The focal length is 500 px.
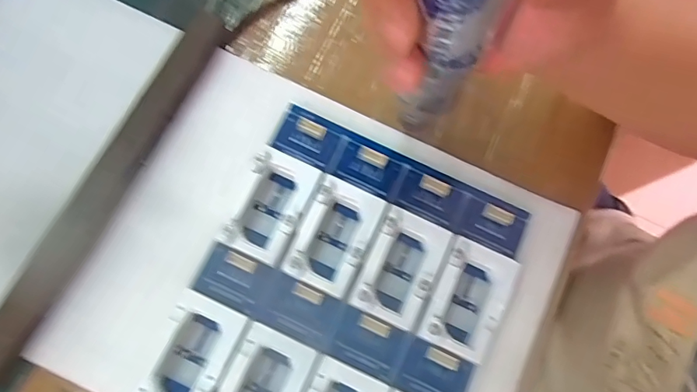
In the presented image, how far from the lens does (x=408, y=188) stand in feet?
1.002

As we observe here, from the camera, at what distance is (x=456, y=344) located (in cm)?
26.9

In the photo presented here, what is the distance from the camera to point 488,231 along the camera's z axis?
0.300 m

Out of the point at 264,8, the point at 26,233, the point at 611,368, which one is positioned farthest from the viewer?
the point at 264,8

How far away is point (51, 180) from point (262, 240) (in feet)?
0.460

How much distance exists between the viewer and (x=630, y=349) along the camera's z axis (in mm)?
261

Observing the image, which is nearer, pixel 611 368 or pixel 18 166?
pixel 611 368

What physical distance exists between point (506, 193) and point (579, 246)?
0.515 ft

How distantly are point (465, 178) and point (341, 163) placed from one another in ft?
0.256

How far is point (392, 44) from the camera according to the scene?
186 mm

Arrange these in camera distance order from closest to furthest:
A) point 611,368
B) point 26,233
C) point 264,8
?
point 611,368 < point 26,233 < point 264,8

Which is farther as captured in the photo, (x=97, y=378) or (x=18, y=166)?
(x=18, y=166)

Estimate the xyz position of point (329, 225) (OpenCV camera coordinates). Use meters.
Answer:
(-0.011, 0.018, 0.297)

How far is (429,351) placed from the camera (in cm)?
27.6

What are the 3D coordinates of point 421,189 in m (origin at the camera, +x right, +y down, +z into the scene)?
(0.044, -0.004, 0.306)

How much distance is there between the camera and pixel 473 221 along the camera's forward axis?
301 mm

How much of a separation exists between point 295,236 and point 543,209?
6.05 inches

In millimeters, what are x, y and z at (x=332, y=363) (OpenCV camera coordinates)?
(-8, 88, 263)

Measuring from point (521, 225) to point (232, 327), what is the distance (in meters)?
0.178

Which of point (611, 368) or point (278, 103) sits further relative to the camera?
point (278, 103)

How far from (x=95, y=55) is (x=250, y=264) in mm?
175

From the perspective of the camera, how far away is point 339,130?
0.311m

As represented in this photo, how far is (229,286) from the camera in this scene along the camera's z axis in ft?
0.925
